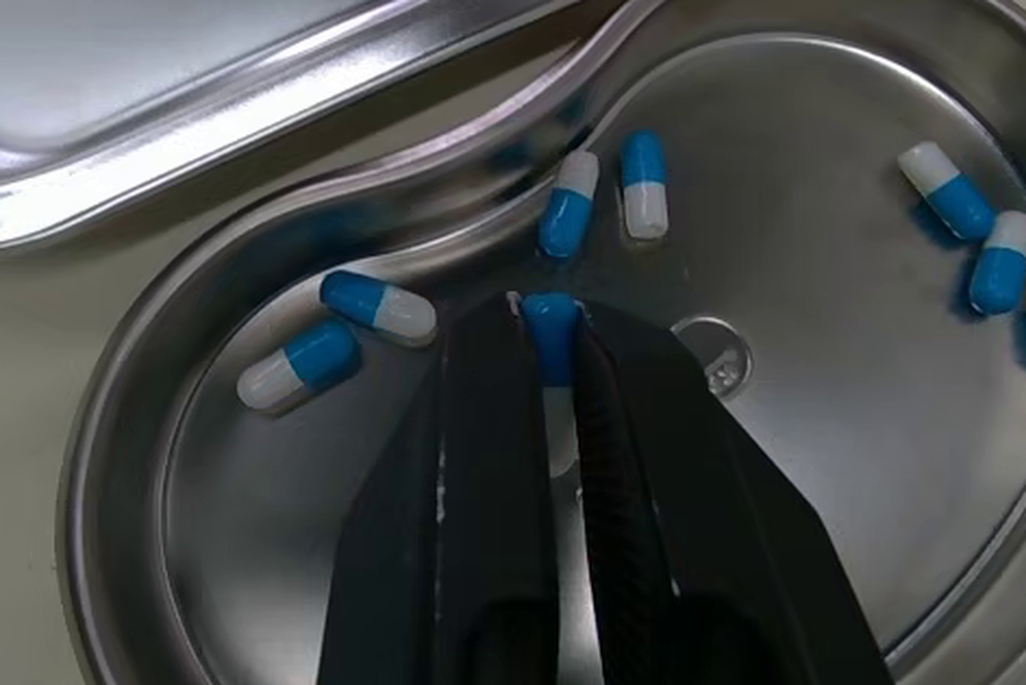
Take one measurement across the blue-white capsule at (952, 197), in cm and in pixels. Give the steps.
True span ≈ 2.0 cm
Edge pixels: (911, 149), (986, 236)
Apparent span = √((986 − 911)² + (236 − 149)²) = 115 px
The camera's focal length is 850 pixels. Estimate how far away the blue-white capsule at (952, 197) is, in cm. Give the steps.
Depth = focal length × true span ÷ apparent span = 850 × 2.0 ÷ 115 = 14.8 cm
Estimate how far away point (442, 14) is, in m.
0.142
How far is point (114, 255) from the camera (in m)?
0.155
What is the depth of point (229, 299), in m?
0.138
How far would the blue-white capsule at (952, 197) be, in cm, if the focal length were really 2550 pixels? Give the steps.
Depth = focal length × true span ÷ apparent span = 2550 × 2.0 ÷ 115 = 44.3 cm
